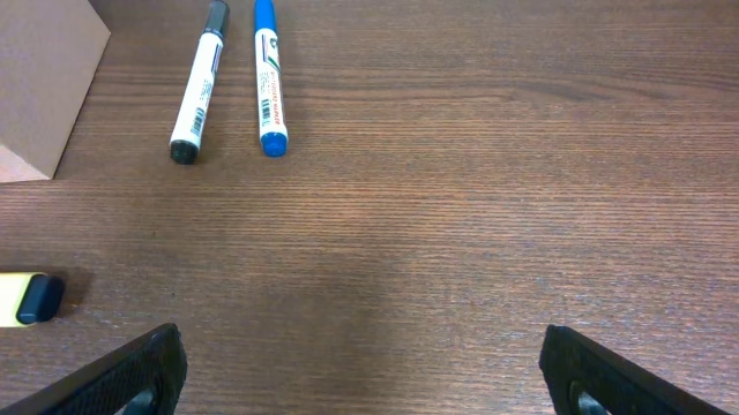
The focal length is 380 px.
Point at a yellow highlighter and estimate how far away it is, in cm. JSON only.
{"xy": [23, 299], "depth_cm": 17.3}
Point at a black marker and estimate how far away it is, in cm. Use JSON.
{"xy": [198, 84], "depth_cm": 23.4}
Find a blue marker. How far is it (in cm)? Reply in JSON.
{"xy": [269, 80], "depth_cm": 23.0}
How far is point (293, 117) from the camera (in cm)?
23.6
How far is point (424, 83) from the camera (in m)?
0.245
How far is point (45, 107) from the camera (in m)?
0.218
